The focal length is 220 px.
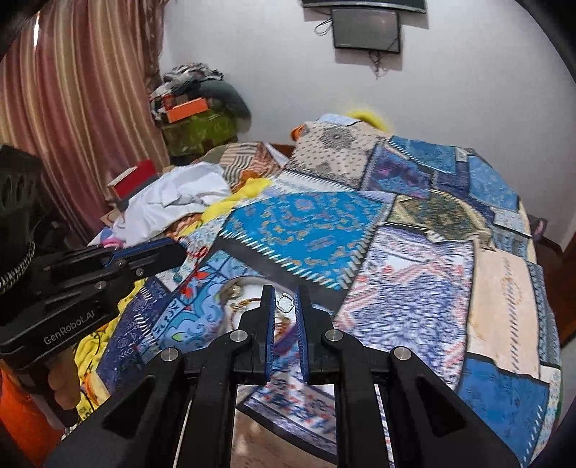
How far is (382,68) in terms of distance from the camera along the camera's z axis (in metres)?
0.93

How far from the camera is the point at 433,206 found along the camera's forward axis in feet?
1.26

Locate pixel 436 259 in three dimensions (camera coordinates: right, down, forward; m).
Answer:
(0.208, 0.028, 0.242)

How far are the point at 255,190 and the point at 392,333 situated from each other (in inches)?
19.48

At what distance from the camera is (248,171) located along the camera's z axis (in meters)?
0.94

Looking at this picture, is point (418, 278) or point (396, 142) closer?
point (418, 278)

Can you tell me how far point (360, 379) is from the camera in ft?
0.19

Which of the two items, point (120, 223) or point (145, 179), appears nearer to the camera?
point (120, 223)

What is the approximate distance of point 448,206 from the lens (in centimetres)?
37.9

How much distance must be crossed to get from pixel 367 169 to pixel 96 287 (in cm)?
62.3

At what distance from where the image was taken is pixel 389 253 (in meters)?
0.29

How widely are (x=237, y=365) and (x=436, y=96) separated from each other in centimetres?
151.6

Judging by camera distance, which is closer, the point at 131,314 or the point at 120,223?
the point at 131,314

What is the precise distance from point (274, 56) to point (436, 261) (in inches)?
62.70

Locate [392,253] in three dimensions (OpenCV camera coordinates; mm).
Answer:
(162, 22, 293)

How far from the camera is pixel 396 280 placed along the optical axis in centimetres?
25.2

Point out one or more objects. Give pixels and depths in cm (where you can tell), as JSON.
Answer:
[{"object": "striped curtain", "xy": [71, 108]}, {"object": "red cord", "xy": [201, 253]}, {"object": "small silver ring", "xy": [284, 303]}, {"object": "tin", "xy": [230, 288], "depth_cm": 25.5}]

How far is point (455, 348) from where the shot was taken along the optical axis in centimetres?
14.8
